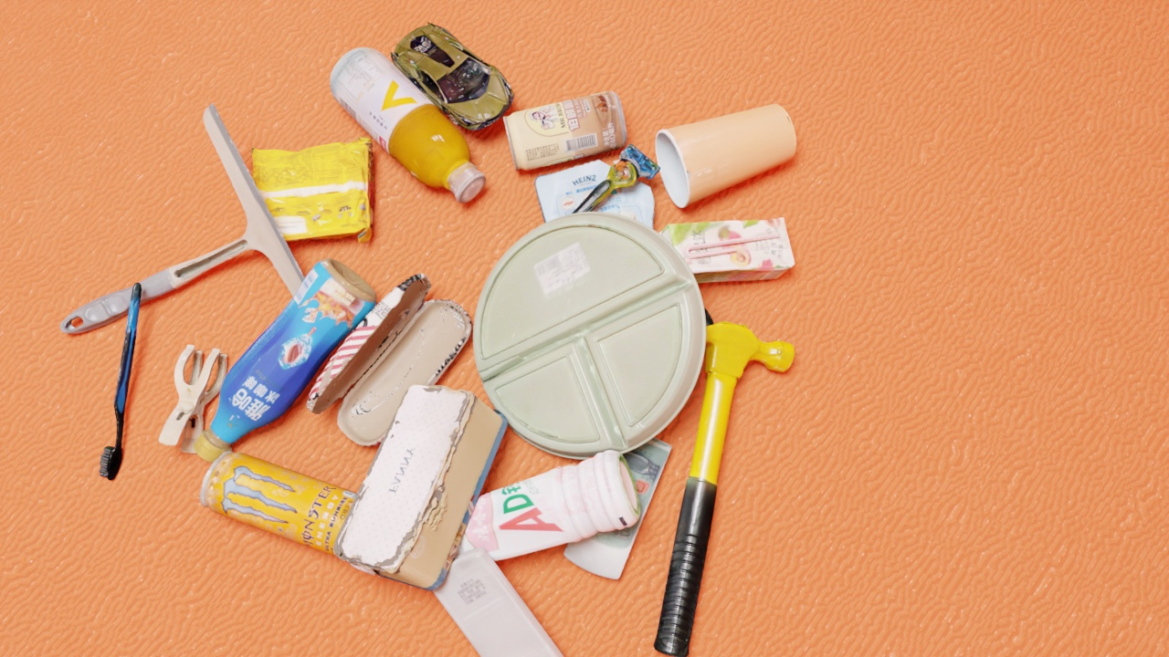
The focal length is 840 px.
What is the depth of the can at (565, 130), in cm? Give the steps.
Opposite edges: (509, 144), (624, 117)
True size parallel to the image plane ~ 11.9 cm
Size in pixels = sqrt((624 - 509)**2 + (144 - 117)**2) = 118 px
Distance = focal length * true size / size in pixels = 840 * 11.9 / 118 = 84.7 cm
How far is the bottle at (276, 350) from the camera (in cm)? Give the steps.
Opposite edges: (355, 272), (201, 458)
True size parallel to the image plane ~ 22.3 cm
Size in pixels = sqrt((355 - 201)**2 + (458 - 272)**2) = 241 px
Distance = focal length * true size / size in pixels = 840 * 22.3 / 241 = 77.7 cm
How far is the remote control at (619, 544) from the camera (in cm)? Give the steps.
Opposite edges: (655, 438), (597, 575)
True size parallel to the image plane ~ 13.7 cm
Size in pixels = sqrt((655 - 597)**2 + (575 - 438)**2) = 149 px
Distance = focal length * true size / size in pixels = 840 * 13.7 / 149 = 77.2 cm
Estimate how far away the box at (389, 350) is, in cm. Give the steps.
Opposite edges: (458, 304), (340, 429)
True size parallel to the image plane ~ 16.0 cm
Size in pixels = sqrt((458 - 340)**2 + (429 - 304)**2) = 172 px
Distance = focal length * true size / size in pixels = 840 * 16.0 / 172 = 78.1 cm
